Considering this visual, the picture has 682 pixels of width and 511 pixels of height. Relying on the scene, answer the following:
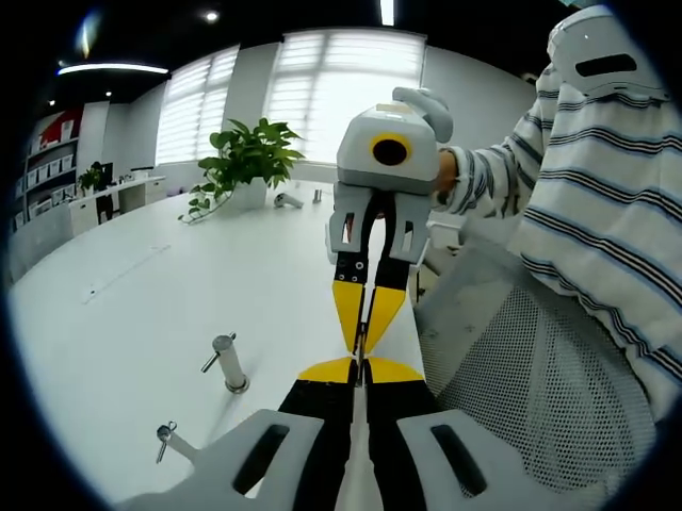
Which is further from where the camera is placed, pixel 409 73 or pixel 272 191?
pixel 409 73

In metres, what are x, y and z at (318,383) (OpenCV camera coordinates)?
(-0.016, 0.051, 0.083)

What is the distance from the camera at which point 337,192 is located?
17.9 cm

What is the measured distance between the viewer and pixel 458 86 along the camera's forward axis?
1720mm

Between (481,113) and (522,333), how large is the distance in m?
2.59

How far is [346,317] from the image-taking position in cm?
14.4

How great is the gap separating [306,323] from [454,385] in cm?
21.6

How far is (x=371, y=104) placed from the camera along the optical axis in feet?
6.62

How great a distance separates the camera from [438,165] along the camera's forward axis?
15.1 cm

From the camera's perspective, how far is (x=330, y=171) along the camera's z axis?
89.46 inches

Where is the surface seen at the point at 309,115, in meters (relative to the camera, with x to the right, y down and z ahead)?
(-0.515, -1.615, 2.111)

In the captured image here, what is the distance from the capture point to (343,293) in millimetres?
149

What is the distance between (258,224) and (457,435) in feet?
2.32

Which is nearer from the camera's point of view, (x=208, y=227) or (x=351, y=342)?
(x=351, y=342)

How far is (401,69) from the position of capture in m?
1.80

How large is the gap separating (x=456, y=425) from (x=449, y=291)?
11.65 inches

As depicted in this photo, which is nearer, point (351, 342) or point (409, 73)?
point (351, 342)

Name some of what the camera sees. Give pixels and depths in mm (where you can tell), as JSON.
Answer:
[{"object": "striped sleeve", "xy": [499, 176], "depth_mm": 263}, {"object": "mesh chair", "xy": [512, 373]}]
